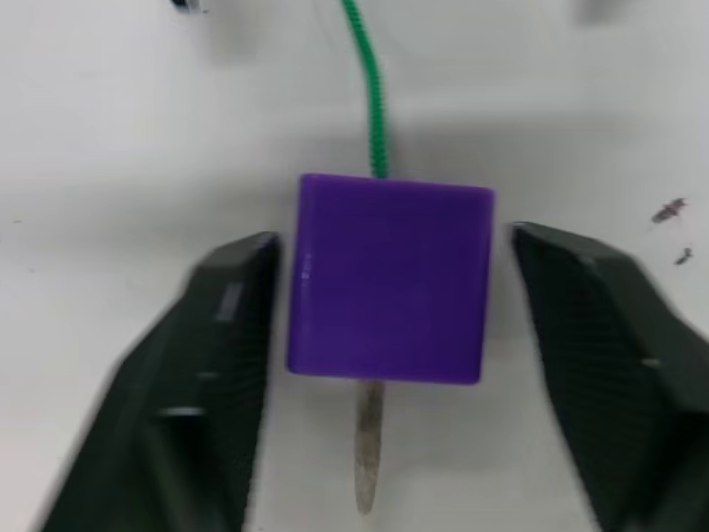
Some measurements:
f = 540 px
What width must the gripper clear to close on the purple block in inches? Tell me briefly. Just about 1 inch.
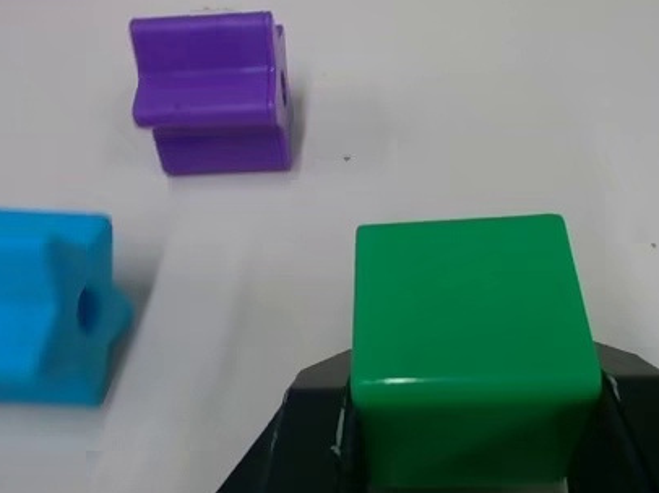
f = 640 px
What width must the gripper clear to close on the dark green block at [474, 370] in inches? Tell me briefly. Just about 1 inch.
